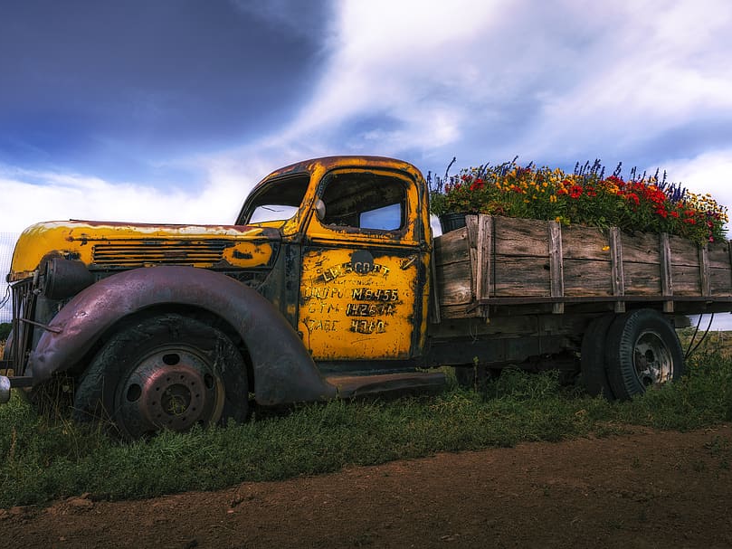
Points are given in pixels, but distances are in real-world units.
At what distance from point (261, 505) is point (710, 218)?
20.7 feet

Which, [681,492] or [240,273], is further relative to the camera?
[240,273]

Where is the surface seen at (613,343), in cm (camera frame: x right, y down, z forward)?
(247, 68, 584)

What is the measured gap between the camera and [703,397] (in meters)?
5.53

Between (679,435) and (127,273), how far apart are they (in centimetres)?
442

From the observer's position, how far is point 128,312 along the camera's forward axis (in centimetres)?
366

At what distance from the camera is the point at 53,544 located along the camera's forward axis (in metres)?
2.57

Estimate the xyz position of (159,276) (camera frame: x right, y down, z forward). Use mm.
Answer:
(-1346, 12, 3813)

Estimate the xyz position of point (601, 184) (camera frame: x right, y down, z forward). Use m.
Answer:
(2.47, -0.94, 6.15)

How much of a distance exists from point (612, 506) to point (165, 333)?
2798 millimetres

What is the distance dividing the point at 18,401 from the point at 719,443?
5.68m

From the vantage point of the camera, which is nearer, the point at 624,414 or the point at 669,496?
the point at 669,496

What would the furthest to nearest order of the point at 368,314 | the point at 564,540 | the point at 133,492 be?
1. the point at 368,314
2. the point at 133,492
3. the point at 564,540

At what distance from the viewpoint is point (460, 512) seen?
9.38 feet

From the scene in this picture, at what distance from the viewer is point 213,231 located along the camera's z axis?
436cm

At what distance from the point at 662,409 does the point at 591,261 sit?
148cm

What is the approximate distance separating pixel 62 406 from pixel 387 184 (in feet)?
9.76

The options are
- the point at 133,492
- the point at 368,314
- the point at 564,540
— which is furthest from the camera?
the point at 368,314

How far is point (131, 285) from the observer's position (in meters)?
3.72

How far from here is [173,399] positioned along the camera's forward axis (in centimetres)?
373

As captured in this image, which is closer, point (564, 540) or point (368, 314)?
point (564, 540)

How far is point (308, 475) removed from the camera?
350 cm

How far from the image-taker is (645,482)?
3.43 meters
